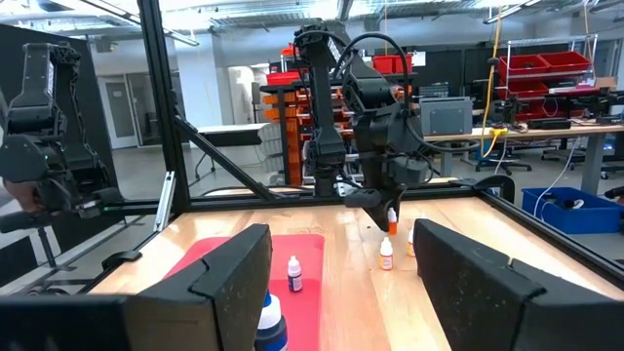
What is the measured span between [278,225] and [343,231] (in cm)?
14.4

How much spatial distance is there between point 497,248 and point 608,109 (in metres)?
3.288

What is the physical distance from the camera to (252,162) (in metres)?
3.735

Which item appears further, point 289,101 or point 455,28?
point 455,28

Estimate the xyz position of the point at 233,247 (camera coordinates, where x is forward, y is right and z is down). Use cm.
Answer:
(8.0, -2.0, 1.8)

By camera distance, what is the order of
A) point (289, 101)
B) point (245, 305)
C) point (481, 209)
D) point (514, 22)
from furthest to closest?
point (514, 22) → point (289, 101) → point (481, 209) → point (245, 305)

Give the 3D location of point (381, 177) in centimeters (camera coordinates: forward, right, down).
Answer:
(53.2, 11.5, 0.2)

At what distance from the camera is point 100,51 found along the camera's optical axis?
4215 millimetres

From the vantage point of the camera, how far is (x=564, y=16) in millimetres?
4151

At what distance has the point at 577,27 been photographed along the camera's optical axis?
4120 millimetres

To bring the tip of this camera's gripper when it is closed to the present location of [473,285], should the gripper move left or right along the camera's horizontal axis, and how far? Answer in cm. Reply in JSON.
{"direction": "right", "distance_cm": 2.6}

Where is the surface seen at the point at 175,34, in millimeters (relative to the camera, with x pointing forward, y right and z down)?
(4470, -1970, -2023)

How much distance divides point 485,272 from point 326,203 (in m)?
0.713

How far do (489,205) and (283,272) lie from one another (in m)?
0.507

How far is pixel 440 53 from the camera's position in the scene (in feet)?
12.948

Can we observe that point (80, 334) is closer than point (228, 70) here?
Yes

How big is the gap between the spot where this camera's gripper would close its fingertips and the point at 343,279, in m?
0.365

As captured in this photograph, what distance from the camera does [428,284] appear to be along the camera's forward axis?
0.094 meters

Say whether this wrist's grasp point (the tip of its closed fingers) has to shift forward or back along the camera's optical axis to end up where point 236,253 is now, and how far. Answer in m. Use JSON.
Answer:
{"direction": "back", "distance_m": 0.033}

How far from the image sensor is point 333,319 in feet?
1.205

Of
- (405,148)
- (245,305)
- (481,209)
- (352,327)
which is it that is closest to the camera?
(245,305)

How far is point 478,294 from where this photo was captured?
7.1cm

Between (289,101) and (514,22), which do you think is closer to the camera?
(289,101)

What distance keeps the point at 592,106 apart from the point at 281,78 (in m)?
2.876

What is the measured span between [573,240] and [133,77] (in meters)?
4.990

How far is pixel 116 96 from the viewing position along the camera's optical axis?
13.976ft

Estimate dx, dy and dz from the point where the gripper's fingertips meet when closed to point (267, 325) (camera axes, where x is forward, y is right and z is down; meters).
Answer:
(0.141, -0.047, 0.100)
